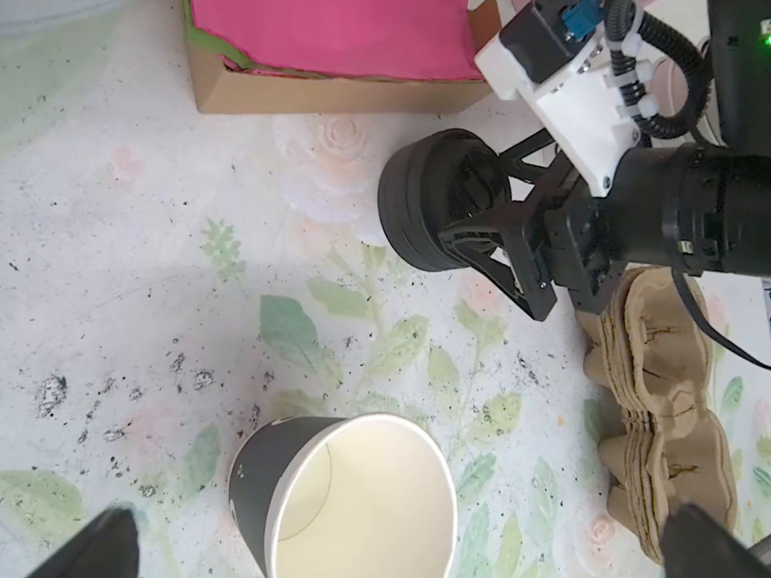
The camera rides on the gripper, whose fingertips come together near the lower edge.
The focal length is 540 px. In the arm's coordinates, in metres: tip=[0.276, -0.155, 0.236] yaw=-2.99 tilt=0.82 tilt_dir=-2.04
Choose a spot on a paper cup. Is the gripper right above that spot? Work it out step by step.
Paper cup: at (339, 486)
Spot straight below the gripper: (173, 404)
Gap right in the picture ≈ 0.092 m
Gap up in the picture ≈ -0.048 m
Picture right, in the arm's axes = (cos(yaw), sin(yaw)) = (cos(-2.99), sin(-2.99)) = (-0.989, -0.151)
Picture up, in the arm's axes = (-sin(yaw), cos(yaw)) = (0.151, -0.989)
Move = gap right × picture right + gap up × picture up = 0.092 × (-0.989, -0.151) + (-0.048) × (0.151, -0.989) = (-0.098, 0.034) m
Goal = tip + move = (0.276, -0.155) + (-0.098, 0.034) = (0.178, -0.121) m
Length of the move = √((-0.098)² + 0.034²) = 0.104 m
Lined up (within 0.02 m)? 0.104 ≥ 0.02, so no
